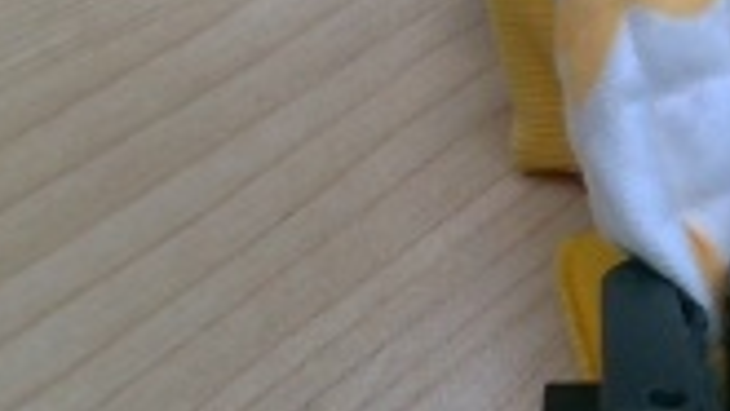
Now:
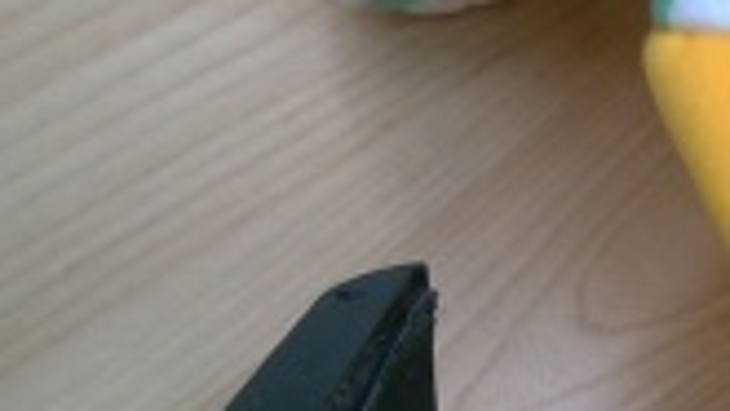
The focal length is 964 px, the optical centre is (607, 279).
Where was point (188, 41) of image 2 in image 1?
out of view
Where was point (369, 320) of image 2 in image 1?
on the gripper
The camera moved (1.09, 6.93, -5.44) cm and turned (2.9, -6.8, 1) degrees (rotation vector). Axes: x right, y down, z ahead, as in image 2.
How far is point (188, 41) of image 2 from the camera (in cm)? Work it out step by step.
Same point in image 1: out of view, so can't triangulate
Depth by eye: about 19.3 cm
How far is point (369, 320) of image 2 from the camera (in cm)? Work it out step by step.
Same point in image 1: it moves with the camera, so can't triangulate
Depth by eye: about 8.7 cm
